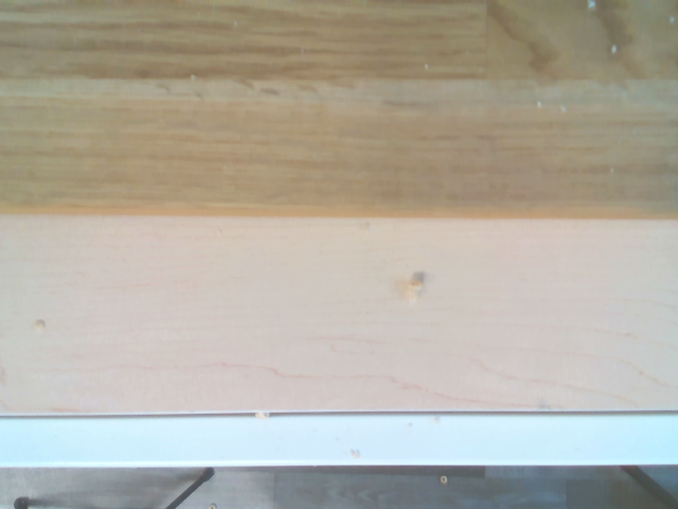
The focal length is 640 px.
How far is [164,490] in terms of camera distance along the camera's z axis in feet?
2.56

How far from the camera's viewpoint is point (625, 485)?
770 millimetres

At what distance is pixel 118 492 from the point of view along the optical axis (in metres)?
0.78
